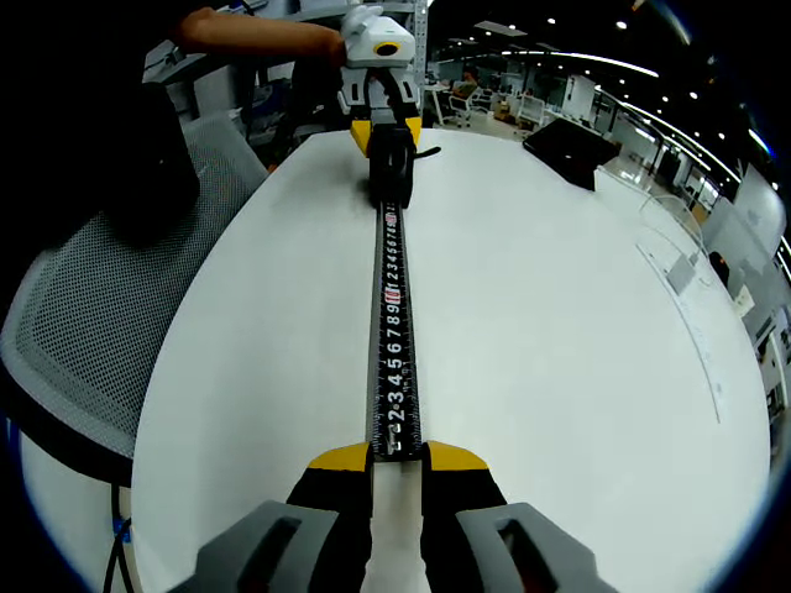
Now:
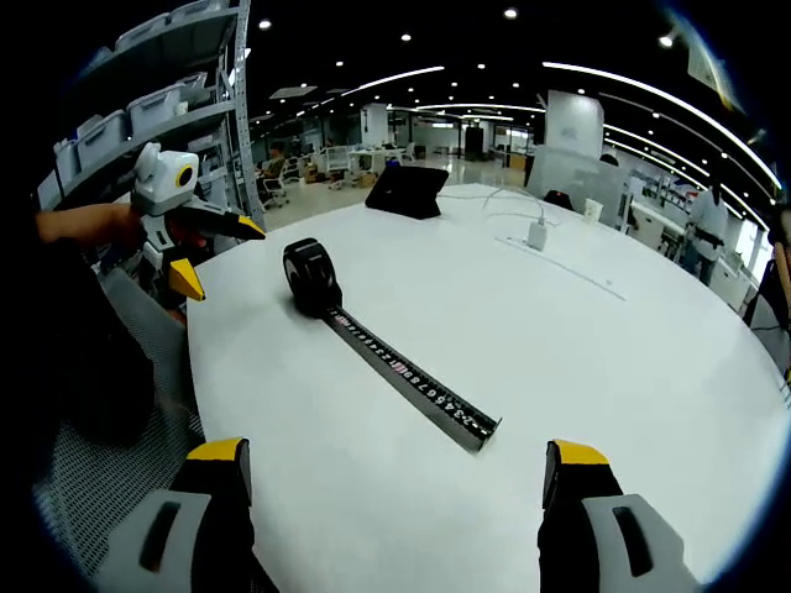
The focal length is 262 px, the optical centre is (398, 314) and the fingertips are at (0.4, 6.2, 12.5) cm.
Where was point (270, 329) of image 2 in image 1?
[328, 199]
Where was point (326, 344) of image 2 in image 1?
[360, 234]
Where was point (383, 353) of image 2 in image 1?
[394, 271]
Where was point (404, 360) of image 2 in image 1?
[406, 292]
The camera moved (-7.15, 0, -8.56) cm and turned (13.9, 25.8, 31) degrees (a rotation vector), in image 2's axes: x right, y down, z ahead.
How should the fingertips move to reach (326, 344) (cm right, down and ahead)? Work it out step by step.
Match in image 1: (360, 234)
Lens distortion: small
Corrected for the turn = (360, 234) rotated by (-13.9, -25.8, -31) degrees = (203, 360)
Disparity in x = 203 - 326 = -123 px
Pixels from centre = 203 - 398 = -195 px
Depth = (focal length * move right - pixels from centre * move ahead) / disparity = (262 * (-7.15) - (-195) * (-8.56)) / (-123) = (-1873.3 - 1669.2) / (-123) = -3542.5 / (-123) = 28.8 cm
Right of the camera ~ -8.2 cm
Down from the camera ~ 3.3 cm
From the fingertips = (right, down, depth) - fingertips = (-8.2, 3.3, 28.8) - (0.4, 6.2, 12.5) = (-8.6, -2.9, 16.3) cm
Between the fingers? no
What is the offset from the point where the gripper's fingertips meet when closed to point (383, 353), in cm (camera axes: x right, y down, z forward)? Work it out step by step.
Match in image 1: (394, 271)
Lens distortion: small
Corrected for the turn = (394, 271) rotated by (-13.9, -25.8, -31) degrees = (265, 375)
Disparity in x = 265 - 383 = -118 px
Pixels from centre = 265 - 398 = -133 px
Depth = (focal length * move right - pixels from centre * move ahead) / disparity = (262 * (-7.15) - (-133) * (-8.56)) / (-118) = (-1873.3 - 1138.48) / (-118) = -3011.78 / (-118) = 25.5 cm
Right of the camera = (x - centre x) * depth / focal length = (383 - 398) * 25.5 / 262 = -1.5 cm
Down from the camera = (y - centre y) * depth / focal length = (353 - 314) * 25.5 / 262 = 3.8 cm
From the fingertips = (right, down, depth) - fingertips = (-1.5, 3.8, 25.5) - (0.4, 6.2, 12.5) = (-1.9, -2.4, 13.0) cm
Between the fingers? no
